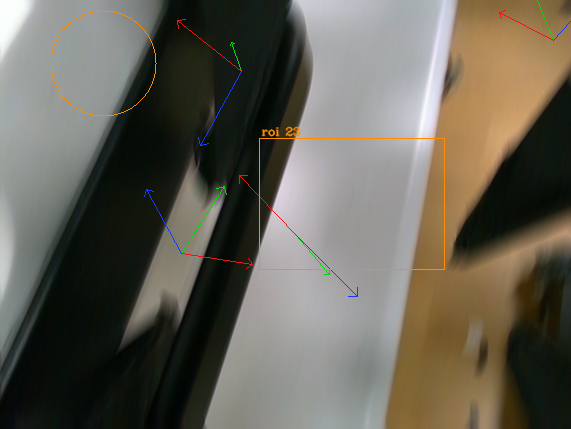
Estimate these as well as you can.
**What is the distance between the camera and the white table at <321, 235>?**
9.9 inches

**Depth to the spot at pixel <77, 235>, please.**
3.6 inches

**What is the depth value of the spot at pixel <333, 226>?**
9.9 inches

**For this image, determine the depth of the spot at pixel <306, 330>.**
9.2 inches

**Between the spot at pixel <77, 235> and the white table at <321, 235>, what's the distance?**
6.8 inches

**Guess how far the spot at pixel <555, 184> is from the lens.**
4.1 inches

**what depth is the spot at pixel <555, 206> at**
4.0 inches

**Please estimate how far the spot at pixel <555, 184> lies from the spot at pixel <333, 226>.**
6.1 inches

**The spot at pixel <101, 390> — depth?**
2.8 inches

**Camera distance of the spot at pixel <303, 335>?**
9.2 inches

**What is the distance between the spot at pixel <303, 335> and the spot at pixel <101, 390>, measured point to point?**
6.7 inches

